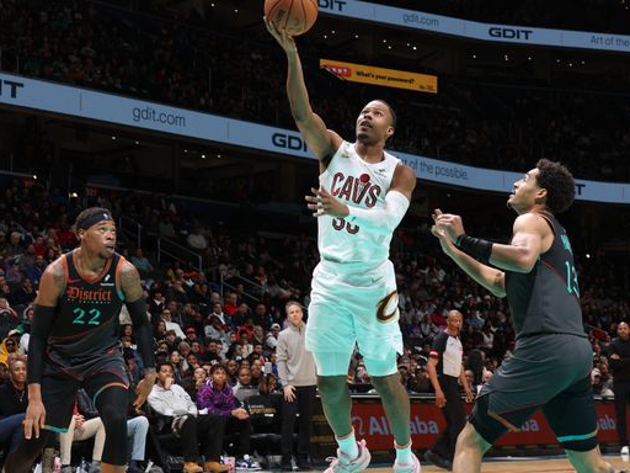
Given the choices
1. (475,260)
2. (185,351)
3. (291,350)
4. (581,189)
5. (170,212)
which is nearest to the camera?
(475,260)

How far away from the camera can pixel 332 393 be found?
21.3 ft

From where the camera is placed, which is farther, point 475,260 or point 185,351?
point 185,351

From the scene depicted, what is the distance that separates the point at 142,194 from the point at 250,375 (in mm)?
13407

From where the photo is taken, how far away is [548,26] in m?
38.8

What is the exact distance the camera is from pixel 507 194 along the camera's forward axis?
1361 inches

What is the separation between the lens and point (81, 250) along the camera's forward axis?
665cm

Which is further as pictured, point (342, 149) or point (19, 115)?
point (19, 115)

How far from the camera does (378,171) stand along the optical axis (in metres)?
6.44

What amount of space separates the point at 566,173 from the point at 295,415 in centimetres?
901

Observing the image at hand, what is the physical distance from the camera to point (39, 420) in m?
6.35

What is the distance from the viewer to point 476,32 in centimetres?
3741

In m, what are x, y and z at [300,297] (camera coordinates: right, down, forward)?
(-0.35, 1.51, 25.71)

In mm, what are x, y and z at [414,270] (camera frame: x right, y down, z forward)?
(2860, 977, 29726)

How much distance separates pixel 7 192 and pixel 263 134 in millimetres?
7909

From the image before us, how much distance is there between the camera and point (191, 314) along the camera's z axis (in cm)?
2063

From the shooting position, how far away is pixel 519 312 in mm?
5396

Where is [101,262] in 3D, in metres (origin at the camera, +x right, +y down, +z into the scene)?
(-1.36, 0.17, 6.65)

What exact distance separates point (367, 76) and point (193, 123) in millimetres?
9543

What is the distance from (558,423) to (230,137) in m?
23.1

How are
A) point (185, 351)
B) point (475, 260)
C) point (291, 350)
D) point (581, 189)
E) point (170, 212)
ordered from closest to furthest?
1. point (475, 260)
2. point (291, 350)
3. point (185, 351)
4. point (170, 212)
5. point (581, 189)

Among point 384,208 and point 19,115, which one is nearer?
point 384,208

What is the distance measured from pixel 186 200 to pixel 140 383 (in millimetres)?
23046
